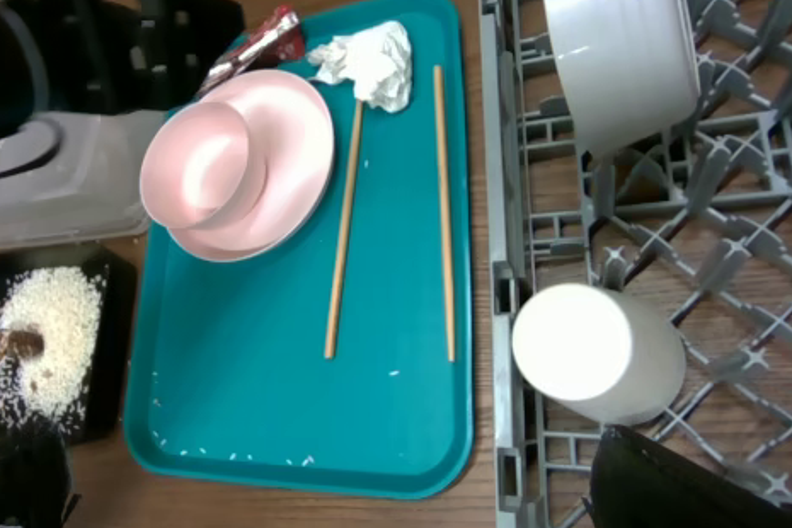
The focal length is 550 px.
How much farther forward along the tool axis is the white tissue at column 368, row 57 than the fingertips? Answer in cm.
about 40.3cm

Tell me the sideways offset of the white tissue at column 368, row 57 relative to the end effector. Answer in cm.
3.1cm to the right

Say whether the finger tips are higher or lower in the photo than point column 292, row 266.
lower

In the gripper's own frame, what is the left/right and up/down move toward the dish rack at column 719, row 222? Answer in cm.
23.5cm to the right; 5.0cm down

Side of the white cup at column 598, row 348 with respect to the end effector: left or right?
right

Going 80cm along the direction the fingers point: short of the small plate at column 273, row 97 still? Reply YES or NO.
NO

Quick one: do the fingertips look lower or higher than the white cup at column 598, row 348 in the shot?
lower

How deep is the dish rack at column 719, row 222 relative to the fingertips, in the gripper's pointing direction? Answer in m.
about 0.238m

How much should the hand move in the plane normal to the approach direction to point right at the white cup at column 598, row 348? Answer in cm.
12.5cm to the right; 7.6cm down

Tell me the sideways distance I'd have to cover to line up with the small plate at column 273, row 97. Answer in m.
0.052m to the left

